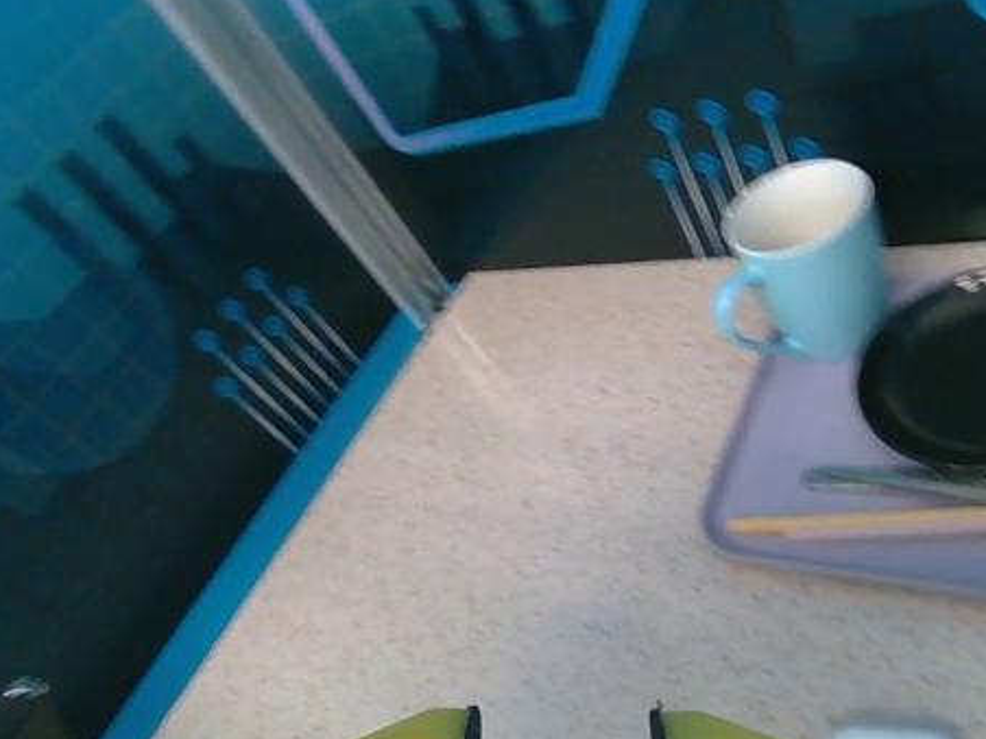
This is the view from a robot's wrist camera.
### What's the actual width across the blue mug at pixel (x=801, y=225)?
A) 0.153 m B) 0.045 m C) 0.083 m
C) 0.083 m

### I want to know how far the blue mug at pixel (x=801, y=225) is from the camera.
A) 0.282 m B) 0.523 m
B) 0.523 m

